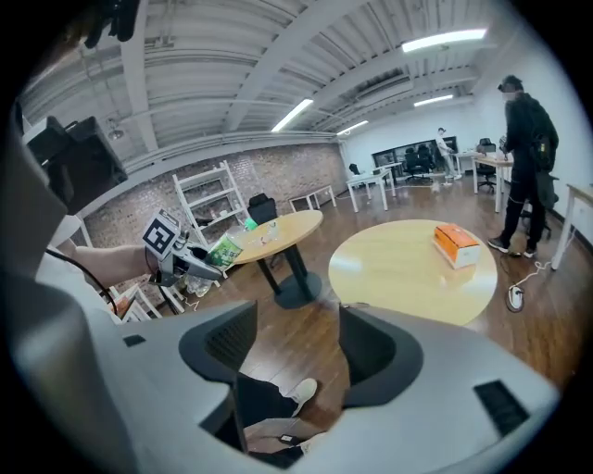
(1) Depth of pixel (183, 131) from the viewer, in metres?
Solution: 1.97 m.
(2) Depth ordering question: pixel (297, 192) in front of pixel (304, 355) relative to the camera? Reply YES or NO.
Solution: NO.
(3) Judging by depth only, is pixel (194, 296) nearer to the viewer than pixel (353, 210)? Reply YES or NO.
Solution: YES.
